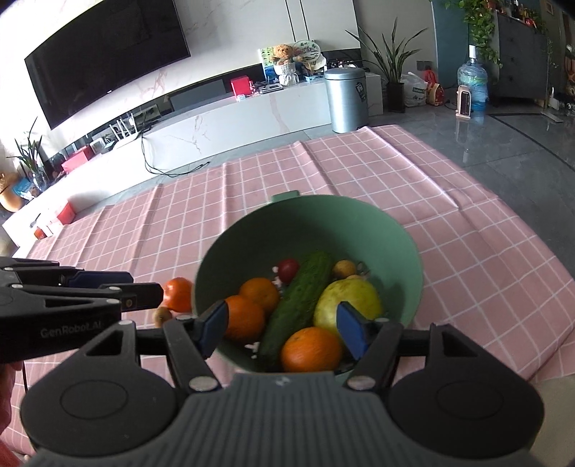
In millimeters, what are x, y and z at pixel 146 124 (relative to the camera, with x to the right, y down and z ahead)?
(-983, -842, 1619)

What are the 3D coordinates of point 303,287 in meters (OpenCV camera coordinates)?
(0.019, 0.043, 0.255)

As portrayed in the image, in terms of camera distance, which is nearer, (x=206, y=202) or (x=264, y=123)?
(x=206, y=202)

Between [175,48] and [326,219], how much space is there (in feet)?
5.608

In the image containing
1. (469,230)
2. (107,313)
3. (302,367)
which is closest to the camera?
(107,313)

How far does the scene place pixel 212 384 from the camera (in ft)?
0.184

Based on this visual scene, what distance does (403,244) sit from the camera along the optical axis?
8.84 inches

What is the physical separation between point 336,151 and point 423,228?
0.271m

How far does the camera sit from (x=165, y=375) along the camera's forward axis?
246mm

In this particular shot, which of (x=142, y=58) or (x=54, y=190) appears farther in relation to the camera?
(x=54, y=190)

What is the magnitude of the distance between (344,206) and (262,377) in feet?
0.782

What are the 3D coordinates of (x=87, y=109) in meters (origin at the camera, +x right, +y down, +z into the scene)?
(-1.446, -0.985, 1.412)

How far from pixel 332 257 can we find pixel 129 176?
1797 mm

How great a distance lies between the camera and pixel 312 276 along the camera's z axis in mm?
266

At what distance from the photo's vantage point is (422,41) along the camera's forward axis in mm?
1534

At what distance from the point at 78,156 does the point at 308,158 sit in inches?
76.89

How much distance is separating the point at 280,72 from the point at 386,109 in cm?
81.3

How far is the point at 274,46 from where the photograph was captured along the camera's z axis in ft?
4.814

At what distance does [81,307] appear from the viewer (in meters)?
0.096

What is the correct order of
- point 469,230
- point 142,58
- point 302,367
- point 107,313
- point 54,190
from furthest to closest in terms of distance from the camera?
point 54,190
point 142,58
point 469,230
point 302,367
point 107,313

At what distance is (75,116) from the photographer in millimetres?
1411

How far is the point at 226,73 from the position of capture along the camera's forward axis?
156.2 cm

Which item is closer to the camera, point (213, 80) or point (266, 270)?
point (266, 270)
